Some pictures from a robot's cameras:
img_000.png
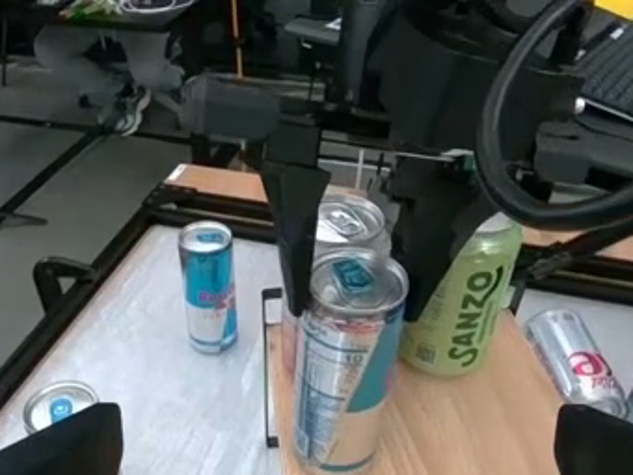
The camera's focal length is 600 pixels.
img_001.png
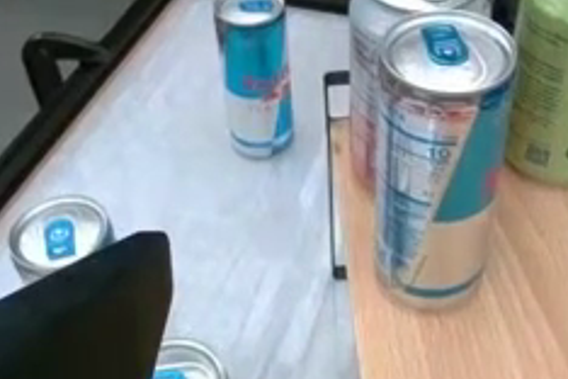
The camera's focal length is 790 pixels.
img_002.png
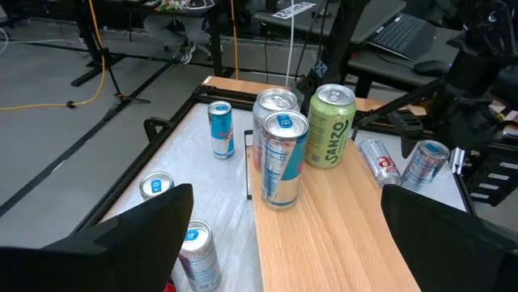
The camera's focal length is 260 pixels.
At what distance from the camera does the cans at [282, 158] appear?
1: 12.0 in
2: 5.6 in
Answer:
1: 12.0 in
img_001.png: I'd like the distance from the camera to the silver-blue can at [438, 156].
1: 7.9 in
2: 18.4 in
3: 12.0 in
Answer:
3: 12.0 in
